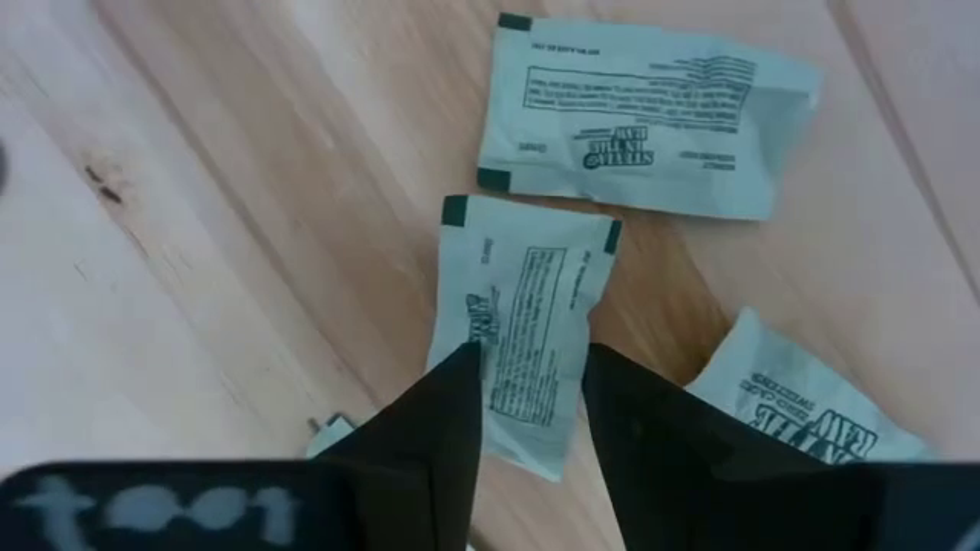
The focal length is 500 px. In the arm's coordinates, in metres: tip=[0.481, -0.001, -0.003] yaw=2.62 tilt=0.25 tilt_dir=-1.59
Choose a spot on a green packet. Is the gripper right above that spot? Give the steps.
Green packet: at (648, 117)
Where the gripper would land: (539, 366)
Error right in the picture ≈ 0.020 m
Error up in the picture ≈ 0.051 m
Picture right, in the arm's axes = (cos(yaw), sin(yaw)) = (cos(2.62), sin(2.62)) = (-0.867, 0.498)
Picture up, in the arm's axes = (-sin(yaw), cos(yaw)) = (-0.498, -0.867)
Move = error right × picture right + error up × picture up = 0.020 × (-0.867, 0.498) + 0.051 × (-0.498, -0.867) = (-0.043, -0.034) m
Target = tip + move = (0.481, -0.001) + (-0.043, -0.034) = (0.438, -0.035) m
Distance to move = √((-0.043)² + (-0.034)²) = 0.055 m
Lined up (within 0.02 m)? 0.055 ≥ 0.02, so no
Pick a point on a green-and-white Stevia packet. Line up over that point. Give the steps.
Green-and-white Stevia packet: at (525, 254)
Where the gripper would land: (539, 366)
Error right in the picture ≈ -0.003 m
Error up in the picture ≈ 0.025 m
Picture right, in the arm's axes = (cos(yaw), sin(yaw)) = (cos(2.62), sin(2.62)) = (-0.867, 0.498)
Picture up, in the arm's axes = (-sin(yaw), cos(yaw)) = (-0.498, -0.867)
Move = error right × picture right + error up × picture up = -0.003 × (-0.867, 0.498) + 0.025 × (-0.498, -0.867) = (-0.010, -0.023) m
Target = tip + move = (0.481, -0.001) + (-0.010, -0.023) = (0.471, -0.024) m
Distance to move = √((-0.010)² + (-0.023)²) = 0.025 m
Lined up already (within 0.02 m)? 0.025 ≥ 0.02, so no
